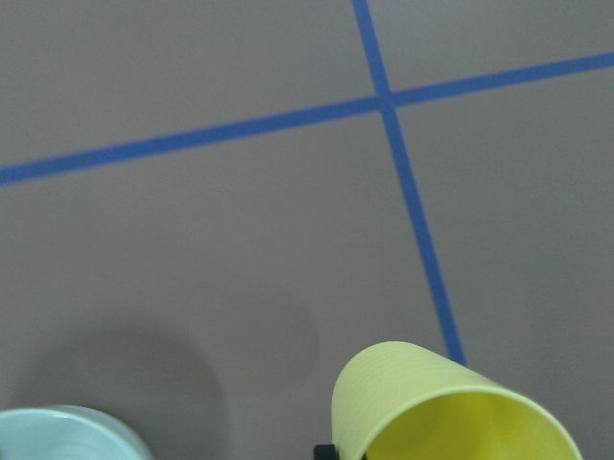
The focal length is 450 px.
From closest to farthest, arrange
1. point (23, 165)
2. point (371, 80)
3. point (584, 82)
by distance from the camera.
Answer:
point (23, 165) < point (371, 80) < point (584, 82)

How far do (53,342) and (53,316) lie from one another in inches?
0.56

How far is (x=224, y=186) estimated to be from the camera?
0.871 feet

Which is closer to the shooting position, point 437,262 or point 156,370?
point 156,370

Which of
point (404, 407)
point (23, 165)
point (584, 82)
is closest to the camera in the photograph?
point (404, 407)

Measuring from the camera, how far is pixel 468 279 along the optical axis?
0.283 m

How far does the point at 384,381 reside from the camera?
6.32 inches

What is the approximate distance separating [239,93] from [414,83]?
0.113 m

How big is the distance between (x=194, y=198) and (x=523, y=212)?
0.690ft

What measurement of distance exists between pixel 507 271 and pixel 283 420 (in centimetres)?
16.8

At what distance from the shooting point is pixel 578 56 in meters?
0.308

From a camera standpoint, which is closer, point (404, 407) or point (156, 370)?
point (404, 407)

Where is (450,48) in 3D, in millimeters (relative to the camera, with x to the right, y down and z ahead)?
(94, -121, 293)

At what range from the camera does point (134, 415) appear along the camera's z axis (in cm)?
24.9

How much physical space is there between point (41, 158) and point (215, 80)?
10.9 cm

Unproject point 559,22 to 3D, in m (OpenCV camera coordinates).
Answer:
(0.175, -0.146, 0.307)

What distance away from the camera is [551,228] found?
294 mm

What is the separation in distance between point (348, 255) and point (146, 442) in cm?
15.7

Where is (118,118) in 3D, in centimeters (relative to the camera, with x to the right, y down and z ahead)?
(-11.0, -6.7, 25.9)

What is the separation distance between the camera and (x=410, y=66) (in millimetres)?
289

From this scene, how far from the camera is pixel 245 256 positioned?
0.264m

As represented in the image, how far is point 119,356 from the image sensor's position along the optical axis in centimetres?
25.0

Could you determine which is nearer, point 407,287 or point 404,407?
point 404,407
